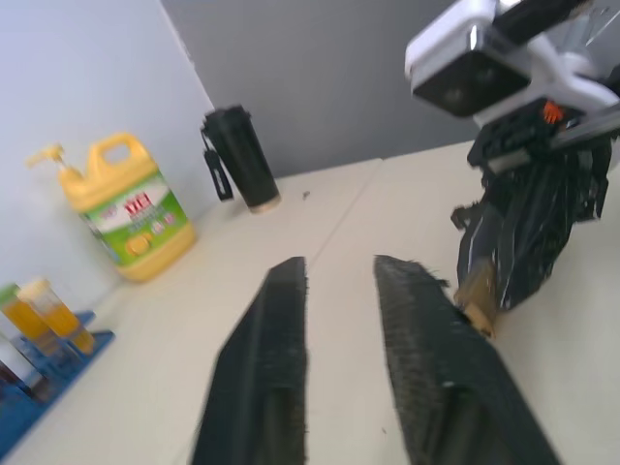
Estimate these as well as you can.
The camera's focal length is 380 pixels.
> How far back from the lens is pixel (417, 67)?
Roughly 17 cm from the viewpoint.
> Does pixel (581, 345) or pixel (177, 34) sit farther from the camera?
Pixel (177, 34), by depth.
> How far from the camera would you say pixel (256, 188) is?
70 cm or so.
